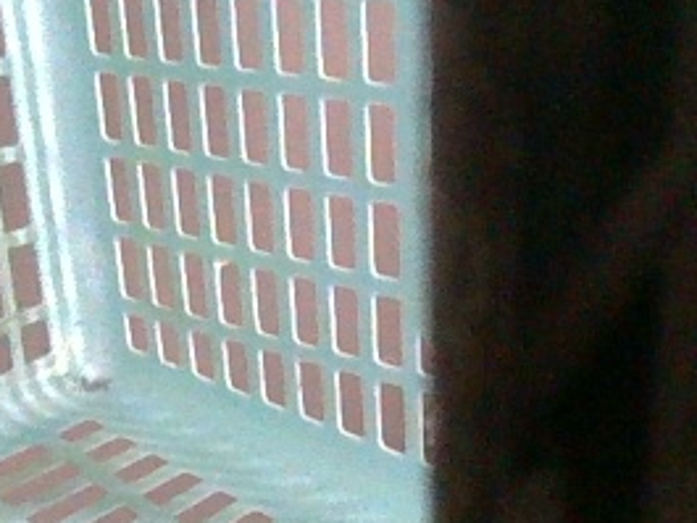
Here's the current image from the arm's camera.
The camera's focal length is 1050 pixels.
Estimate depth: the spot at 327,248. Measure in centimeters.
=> 30.9 centimetres
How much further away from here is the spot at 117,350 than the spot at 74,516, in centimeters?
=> 5.6 centimetres
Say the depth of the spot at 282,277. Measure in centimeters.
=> 32.4 centimetres
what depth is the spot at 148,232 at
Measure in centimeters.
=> 35.5 centimetres
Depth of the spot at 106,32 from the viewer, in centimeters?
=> 33.7 centimetres
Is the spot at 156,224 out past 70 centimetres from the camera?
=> No
